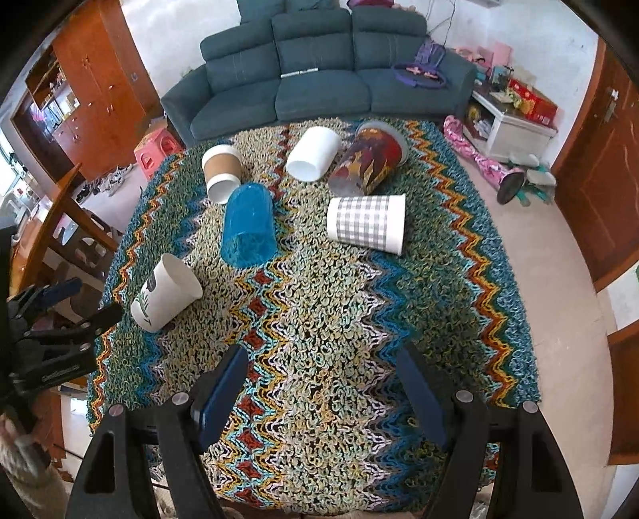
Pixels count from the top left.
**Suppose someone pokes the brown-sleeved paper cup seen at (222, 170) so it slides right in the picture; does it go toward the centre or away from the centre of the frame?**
toward the centre

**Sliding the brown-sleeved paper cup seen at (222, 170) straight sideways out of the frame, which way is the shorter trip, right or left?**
left

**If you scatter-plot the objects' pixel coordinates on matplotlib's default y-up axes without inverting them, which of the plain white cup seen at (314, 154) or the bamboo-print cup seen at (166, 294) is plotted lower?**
the plain white cup

